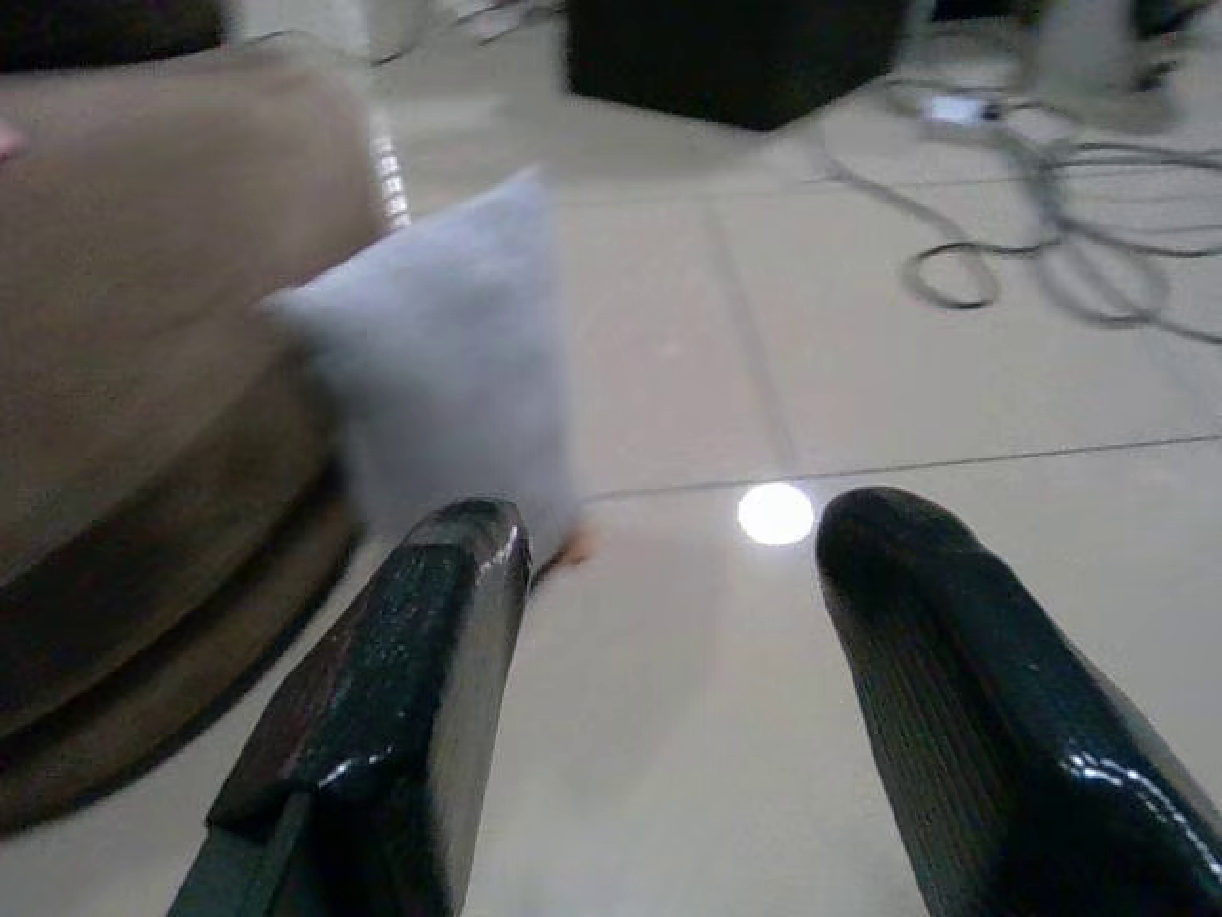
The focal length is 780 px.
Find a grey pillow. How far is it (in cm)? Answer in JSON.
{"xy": [430, 333], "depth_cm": 58.0}
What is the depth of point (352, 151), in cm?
70.9
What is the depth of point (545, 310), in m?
0.66
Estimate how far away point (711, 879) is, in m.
0.67
